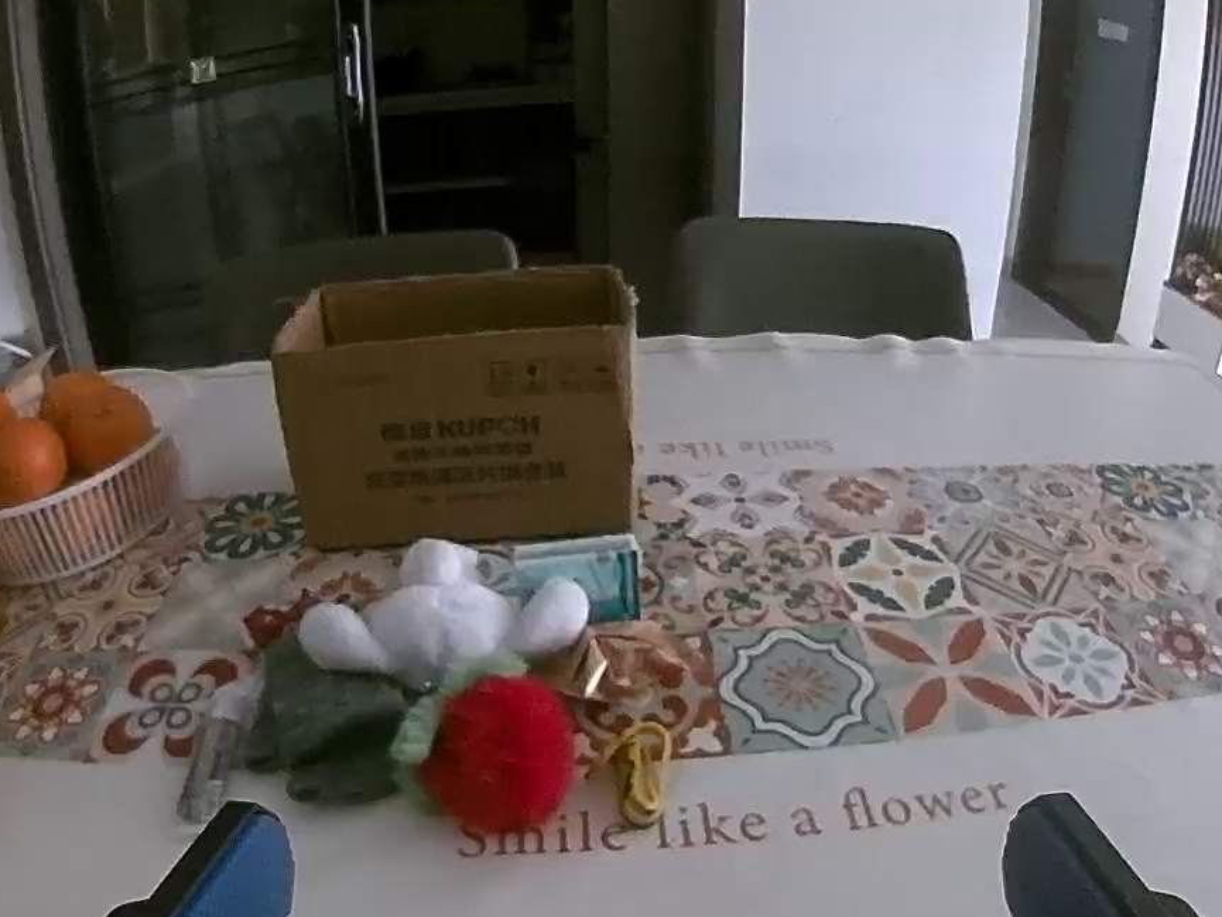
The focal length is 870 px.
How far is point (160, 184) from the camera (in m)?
1.57
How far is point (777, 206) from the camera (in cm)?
163.8
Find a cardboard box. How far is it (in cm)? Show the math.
Pixel: (441, 407)
Opposite edges: (281, 418), (633, 397)
Span in the image = sqrt((633 - 281)**2 + (418 - 397)**2) = 353 px
Physical span ~ 22.8 cm
Distance = focal length * physical span / span in the image = 870 * 22.8 / 353 = 56.2 cm
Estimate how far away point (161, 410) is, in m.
0.69
